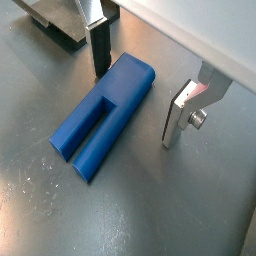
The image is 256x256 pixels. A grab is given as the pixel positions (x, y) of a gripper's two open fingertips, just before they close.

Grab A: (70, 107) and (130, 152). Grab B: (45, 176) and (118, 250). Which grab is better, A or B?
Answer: A

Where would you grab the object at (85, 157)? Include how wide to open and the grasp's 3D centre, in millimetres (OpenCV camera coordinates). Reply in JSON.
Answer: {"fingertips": [[86, 93], [138, 132]], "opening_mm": 61, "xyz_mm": [-14, -11, 143]}

